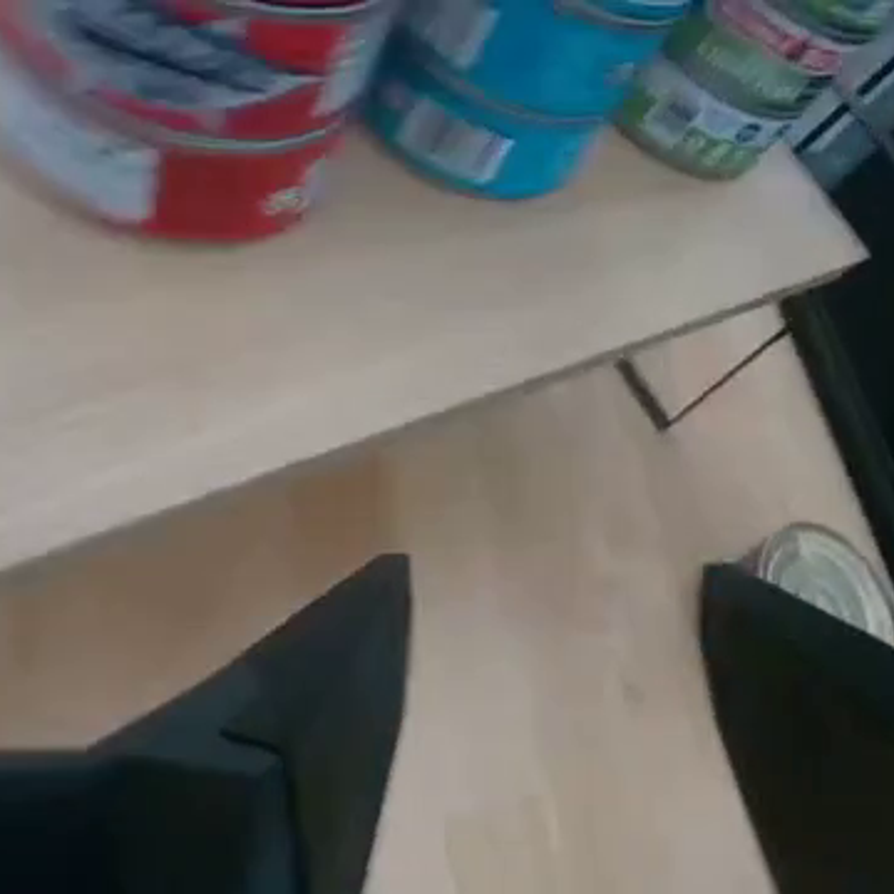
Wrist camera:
Would translating the blue-and-red labelled round tin at x=172, y=185 in the image's +x direction increase its horizontal distance from the gripper?
A) Yes
B) No
-> B
Going by the photo, to move the blue-and-red labelled round tin at x=172, y=185 to where the blue-labelled tin at x=502, y=152 is, would you go right or left?
A) right
B) left
-> A
Does pushing the gripper 33cm ahead make its fingertips overshoot the blue-labelled tin at x=502, y=152?
A) Yes
B) No
-> A
Suppose the gripper extends 6cm forward. Do the fingertips end up beyond the point level with the blue-and-red labelled round tin at x=172, y=185?
A) Yes
B) No
-> B
